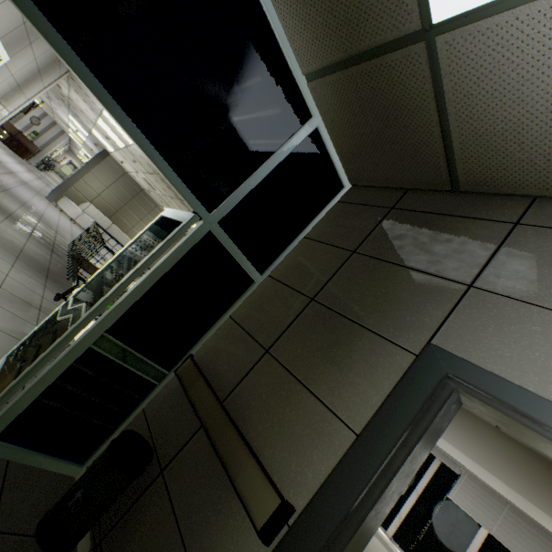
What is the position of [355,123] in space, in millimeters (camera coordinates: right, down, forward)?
(599, -1142, 2212)

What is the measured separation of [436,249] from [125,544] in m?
2.50

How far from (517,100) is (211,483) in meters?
2.50

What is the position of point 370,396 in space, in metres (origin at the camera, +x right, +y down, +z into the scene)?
(0.47, 0.60, 1.47)

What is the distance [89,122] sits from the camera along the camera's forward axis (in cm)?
1075

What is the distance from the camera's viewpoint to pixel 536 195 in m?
1.70

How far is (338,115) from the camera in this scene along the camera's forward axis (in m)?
2.27

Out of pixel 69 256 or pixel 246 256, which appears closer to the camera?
pixel 246 256

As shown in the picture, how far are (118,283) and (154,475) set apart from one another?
49.1 inches

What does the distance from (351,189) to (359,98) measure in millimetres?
879

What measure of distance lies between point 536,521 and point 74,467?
5.85 m

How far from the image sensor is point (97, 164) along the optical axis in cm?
1303

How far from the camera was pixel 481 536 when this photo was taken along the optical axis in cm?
442

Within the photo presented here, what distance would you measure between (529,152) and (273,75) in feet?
5.47

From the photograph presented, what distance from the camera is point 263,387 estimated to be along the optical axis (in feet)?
6.01

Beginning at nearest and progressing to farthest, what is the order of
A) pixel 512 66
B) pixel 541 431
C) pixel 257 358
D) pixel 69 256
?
1. pixel 541 431
2. pixel 512 66
3. pixel 257 358
4. pixel 69 256

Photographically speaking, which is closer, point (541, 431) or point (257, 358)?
point (541, 431)

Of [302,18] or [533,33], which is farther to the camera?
[302,18]

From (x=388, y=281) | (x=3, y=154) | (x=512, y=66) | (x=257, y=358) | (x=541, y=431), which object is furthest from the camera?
(x=3, y=154)

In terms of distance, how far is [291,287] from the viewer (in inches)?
91.1

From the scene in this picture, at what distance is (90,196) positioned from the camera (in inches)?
522

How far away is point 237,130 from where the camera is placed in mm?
2092

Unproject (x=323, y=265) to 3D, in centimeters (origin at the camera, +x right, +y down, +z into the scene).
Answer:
(37, -8, 230)
